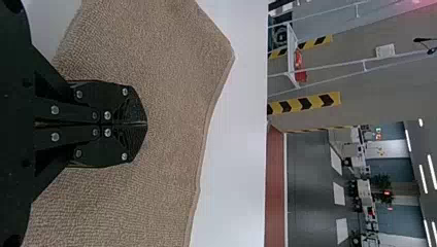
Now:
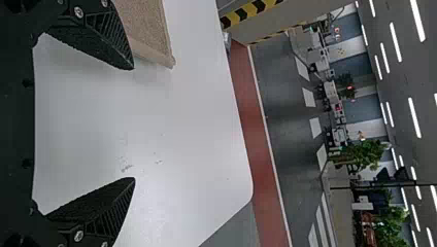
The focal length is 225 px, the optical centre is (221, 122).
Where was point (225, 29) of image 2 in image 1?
[265, 115]
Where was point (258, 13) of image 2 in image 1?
[302, 110]
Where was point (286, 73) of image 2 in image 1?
[318, 164]
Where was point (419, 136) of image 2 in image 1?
out of view
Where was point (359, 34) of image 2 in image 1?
[402, 138]
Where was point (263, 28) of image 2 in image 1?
[304, 122]
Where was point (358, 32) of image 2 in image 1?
[401, 135]
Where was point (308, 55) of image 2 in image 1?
[344, 147]
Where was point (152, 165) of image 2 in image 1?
out of view
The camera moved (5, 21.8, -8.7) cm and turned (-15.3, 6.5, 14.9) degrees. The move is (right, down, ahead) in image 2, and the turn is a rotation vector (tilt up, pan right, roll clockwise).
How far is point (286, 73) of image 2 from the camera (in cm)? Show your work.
Same point in image 1: (318, 164)
Lens distortion: small
With the camera's turn undone = (318, 164) rotated by (15.3, -6.5, -14.9) degrees = (289, 82)
Shift in y = 82 - 73 = 9 px, too small to triangulate
Estimated depth ≈ 504.3 cm
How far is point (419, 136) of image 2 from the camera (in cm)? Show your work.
Same point in image 1: out of view, so can't triangulate
Estimated depth ≈ 660.1 cm
